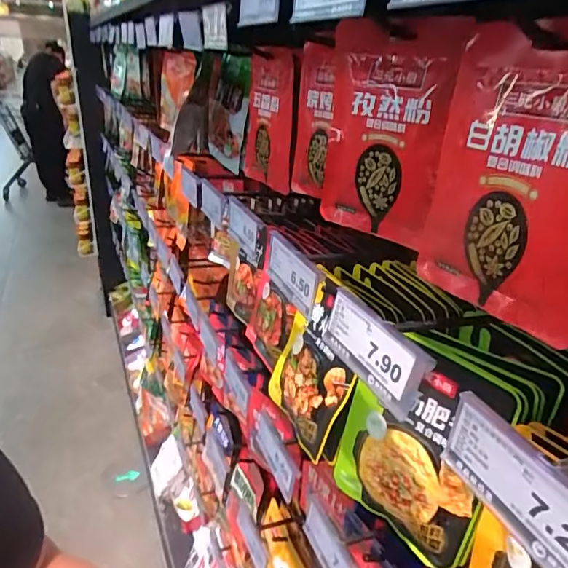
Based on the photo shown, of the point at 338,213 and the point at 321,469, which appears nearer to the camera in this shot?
the point at 338,213

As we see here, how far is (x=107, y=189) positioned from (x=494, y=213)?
2.504m

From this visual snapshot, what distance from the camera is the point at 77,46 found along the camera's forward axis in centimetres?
243.5

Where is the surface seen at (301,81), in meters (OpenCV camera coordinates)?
(0.019, -0.224, 0.527)

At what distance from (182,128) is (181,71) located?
0.986ft

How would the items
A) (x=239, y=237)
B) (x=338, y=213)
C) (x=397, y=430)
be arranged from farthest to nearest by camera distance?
(x=239, y=237) → (x=338, y=213) → (x=397, y=430)

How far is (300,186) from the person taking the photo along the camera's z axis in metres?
0.567

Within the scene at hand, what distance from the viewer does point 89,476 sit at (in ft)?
6.373

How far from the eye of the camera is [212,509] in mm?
1232

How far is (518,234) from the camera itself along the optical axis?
0.907ft

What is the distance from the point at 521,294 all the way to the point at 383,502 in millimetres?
221

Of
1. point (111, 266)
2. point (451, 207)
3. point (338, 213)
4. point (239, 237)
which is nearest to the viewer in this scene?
point (451, 207)

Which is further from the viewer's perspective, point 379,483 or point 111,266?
point 111,266

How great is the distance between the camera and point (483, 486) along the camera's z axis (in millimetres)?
242

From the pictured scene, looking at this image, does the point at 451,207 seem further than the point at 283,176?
No

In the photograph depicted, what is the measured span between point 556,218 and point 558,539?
0.159 m

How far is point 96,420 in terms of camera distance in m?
2.227

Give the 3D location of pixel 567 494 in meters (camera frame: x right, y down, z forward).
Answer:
(0.119, 0.088, 0.200)

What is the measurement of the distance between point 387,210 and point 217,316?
575mm

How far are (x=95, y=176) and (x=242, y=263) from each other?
7.089 feet

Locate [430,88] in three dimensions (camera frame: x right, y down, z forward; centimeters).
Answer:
(10.7, -14.3, 34.8)

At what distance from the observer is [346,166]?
418mm

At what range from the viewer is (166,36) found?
0.809 meters
